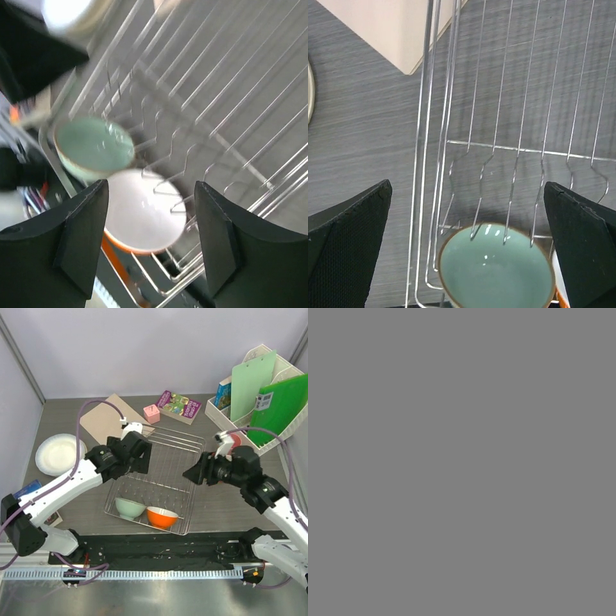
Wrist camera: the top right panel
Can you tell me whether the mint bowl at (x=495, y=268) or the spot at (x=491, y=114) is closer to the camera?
The mint bowl at (x=495, y=268)

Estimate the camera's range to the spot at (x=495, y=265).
27.8cm

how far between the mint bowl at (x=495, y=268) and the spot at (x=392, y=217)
16.0cm

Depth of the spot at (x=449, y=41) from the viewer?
32.4cm

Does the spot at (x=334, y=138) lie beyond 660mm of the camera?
Nope

